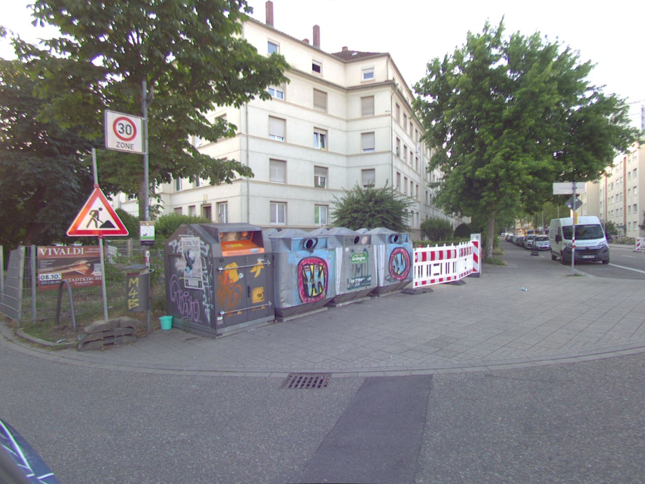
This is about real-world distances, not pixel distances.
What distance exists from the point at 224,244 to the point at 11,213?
10986 mm

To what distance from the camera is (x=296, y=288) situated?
23.7 ft

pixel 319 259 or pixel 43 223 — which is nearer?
pixel 319 259

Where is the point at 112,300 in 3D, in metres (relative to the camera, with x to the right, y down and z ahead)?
(-5.22, 1.42, 10.14)

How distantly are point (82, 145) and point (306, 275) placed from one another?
955cm

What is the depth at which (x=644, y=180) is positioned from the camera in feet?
198

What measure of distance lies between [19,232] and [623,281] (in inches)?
755

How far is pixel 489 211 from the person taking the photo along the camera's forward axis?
61.1 feet

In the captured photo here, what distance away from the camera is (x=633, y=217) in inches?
2531

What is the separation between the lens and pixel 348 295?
865 cm

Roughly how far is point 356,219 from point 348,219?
1.67 ft

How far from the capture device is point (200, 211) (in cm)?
3118

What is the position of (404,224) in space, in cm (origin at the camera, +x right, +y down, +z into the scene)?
(396, -83, 1939)

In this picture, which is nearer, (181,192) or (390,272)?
(390,272)

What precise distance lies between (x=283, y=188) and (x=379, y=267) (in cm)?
2129

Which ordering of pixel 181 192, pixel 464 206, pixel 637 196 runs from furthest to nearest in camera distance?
pixel 637 196 > pixel 181 192 > pixel 464 206

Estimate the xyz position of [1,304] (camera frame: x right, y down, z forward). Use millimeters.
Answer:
(-7466, 1408, 9550)

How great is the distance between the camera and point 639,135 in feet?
58.8

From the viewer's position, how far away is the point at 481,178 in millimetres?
17160

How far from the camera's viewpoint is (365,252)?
348 inches

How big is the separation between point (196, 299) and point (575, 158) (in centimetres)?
1782

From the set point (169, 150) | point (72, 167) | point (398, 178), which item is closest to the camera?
point (169, 150)

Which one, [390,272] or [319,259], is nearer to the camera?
[319,259]
